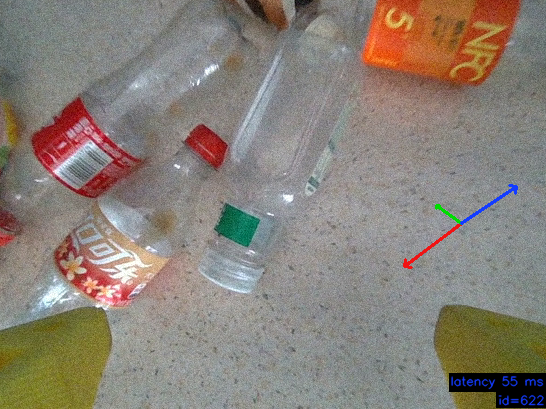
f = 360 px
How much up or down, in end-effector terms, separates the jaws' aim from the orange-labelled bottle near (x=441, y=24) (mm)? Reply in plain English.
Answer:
Should be 66 mm up.
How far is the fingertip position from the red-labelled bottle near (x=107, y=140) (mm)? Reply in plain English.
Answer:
Estimated at 192 mm.
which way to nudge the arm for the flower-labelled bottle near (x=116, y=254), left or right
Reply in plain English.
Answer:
The flower-labelled bottle near (x=116, y=254)? left.
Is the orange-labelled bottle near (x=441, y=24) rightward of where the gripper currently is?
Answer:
Yes
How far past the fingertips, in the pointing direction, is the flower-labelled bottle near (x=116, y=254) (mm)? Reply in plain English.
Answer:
Around 110 mm forward.
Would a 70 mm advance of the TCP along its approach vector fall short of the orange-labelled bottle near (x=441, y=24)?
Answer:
Yes
